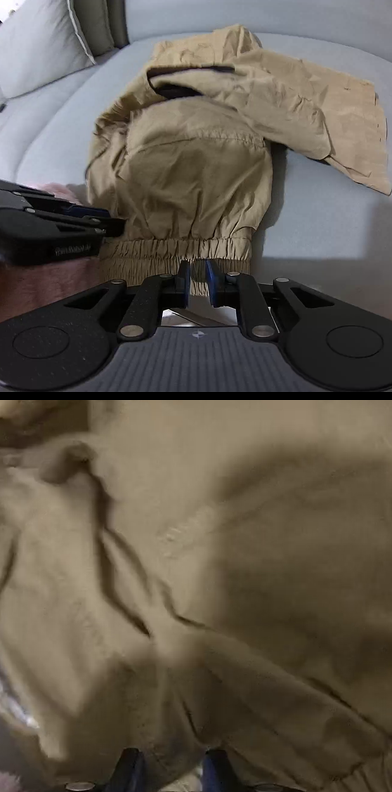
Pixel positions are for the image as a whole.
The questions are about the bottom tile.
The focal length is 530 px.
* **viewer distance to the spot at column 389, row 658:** 15.6 cm.
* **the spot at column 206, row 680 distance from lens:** 14.8 cm.
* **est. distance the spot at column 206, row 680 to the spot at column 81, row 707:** 3.9 cm.
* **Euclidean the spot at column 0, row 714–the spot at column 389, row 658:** 12.8 cm.
